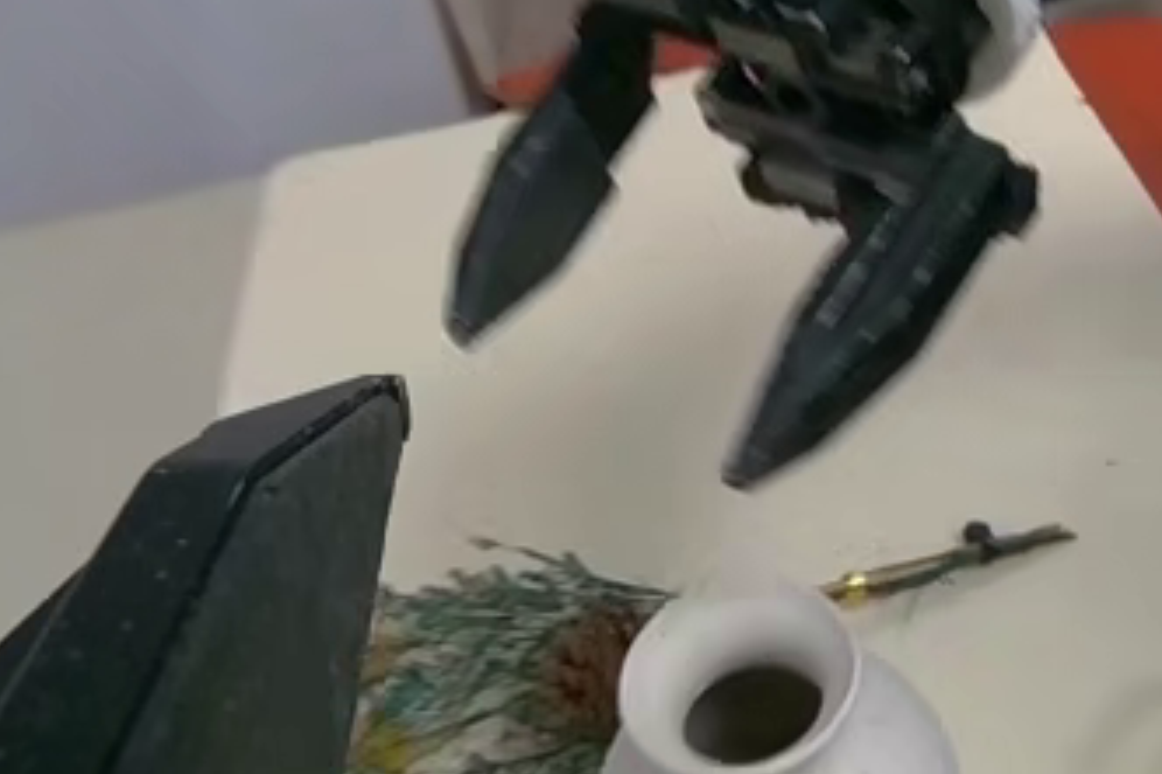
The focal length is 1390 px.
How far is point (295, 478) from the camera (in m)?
0.081
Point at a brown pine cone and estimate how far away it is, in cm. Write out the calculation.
Pixel: (593, 649)
Edge pixels: (574, 730), (603, 607)
Apparent span = √((603 - 574)² + (730 - 607)²) = 126 px
Actual span ≈ 3.6 cm
Depth = focal length × actual span / apparent span = 1390 × 3.6 / 126 = 39.7 cm
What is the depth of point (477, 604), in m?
0.419
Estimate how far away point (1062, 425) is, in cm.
47.5
